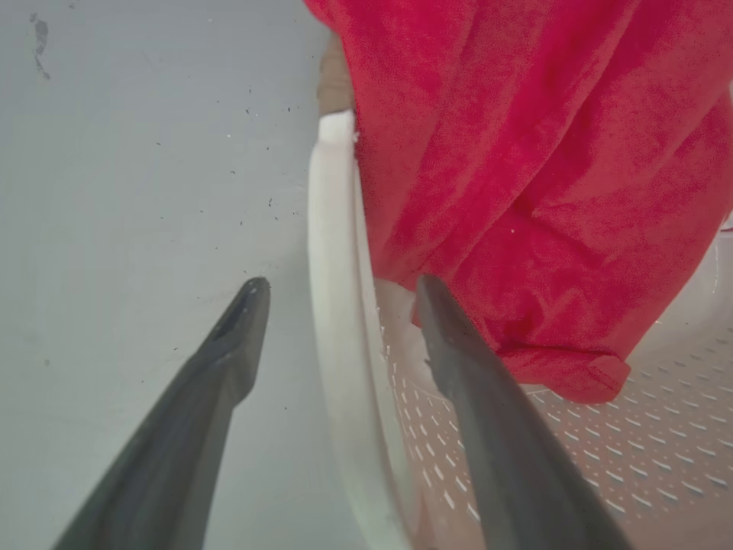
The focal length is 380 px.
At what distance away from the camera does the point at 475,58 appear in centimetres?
12.4

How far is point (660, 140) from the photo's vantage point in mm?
162

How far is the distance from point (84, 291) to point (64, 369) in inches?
2.37

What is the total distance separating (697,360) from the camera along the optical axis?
24.9 cm

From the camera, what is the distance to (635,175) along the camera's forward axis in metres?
0.174

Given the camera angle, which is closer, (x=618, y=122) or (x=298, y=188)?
(x=618, y=122)

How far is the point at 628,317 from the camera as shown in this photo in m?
0.222

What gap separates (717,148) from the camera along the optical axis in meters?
0.185

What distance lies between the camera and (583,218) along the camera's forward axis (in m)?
0.192

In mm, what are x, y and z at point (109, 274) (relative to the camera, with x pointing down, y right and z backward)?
(0, -171, -241)

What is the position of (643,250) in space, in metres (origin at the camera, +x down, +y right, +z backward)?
(-0.014, 0.150, -0.204)

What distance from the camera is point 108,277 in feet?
0.793

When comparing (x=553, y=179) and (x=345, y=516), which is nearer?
(x=553, y=179)

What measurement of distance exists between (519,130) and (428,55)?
6.3cm

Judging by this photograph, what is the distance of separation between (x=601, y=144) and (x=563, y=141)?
0.015 m

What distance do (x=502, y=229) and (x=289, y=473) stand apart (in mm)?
222

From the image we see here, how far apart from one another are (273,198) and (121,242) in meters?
0.103

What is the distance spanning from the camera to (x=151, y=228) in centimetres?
23.6

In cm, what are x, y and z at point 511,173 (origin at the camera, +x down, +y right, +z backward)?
(-4.5, 6.4, -16.5)

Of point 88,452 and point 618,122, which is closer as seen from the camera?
point 618,122

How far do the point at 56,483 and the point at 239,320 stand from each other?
11.75 inches
